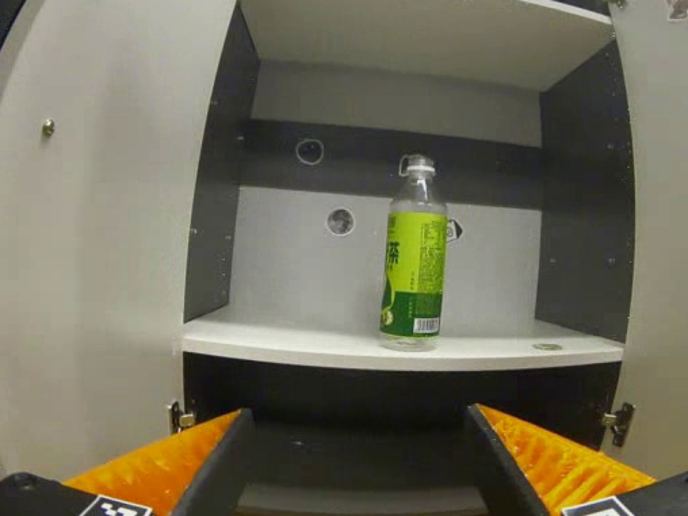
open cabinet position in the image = <404, 19>
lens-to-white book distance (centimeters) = Not in this picture
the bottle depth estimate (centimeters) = 40.1
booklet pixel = No booklet visible
